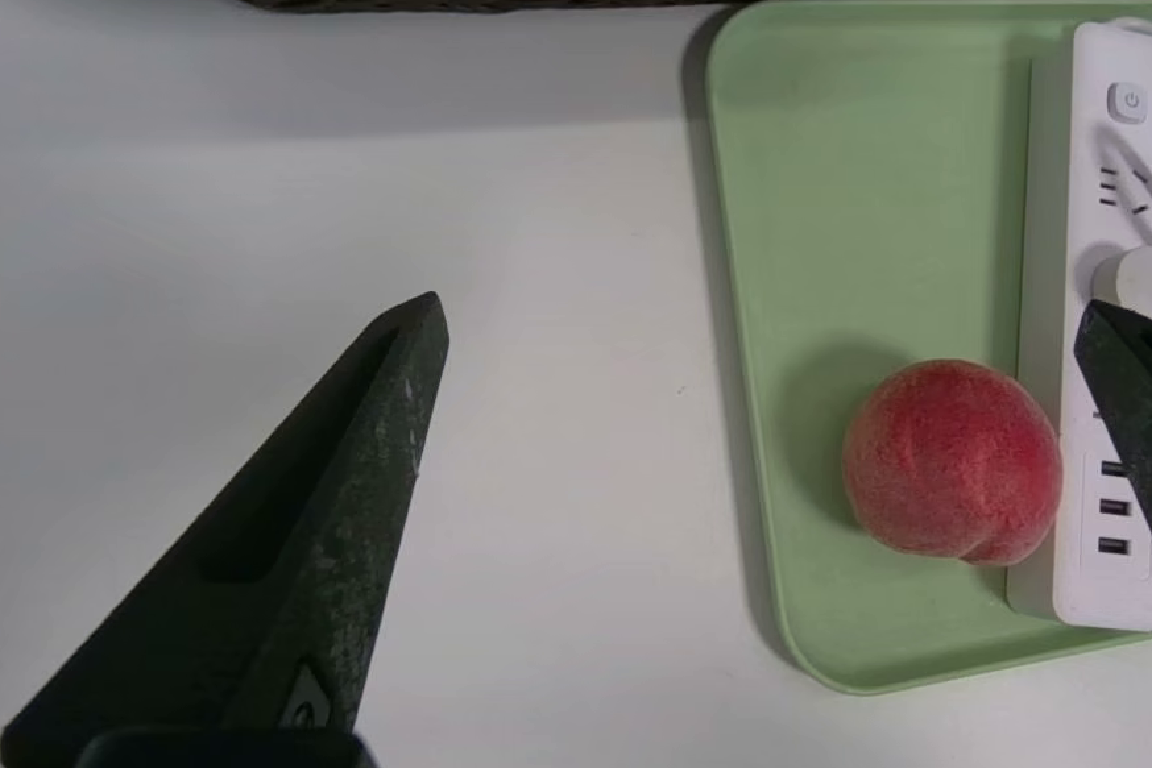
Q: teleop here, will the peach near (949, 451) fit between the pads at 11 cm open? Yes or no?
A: yes
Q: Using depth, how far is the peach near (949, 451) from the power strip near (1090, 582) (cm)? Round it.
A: Roughly 9 cm.
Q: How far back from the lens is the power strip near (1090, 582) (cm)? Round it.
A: 30 cm, roughly.
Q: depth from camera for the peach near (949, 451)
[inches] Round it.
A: I'd estimate 10 in.
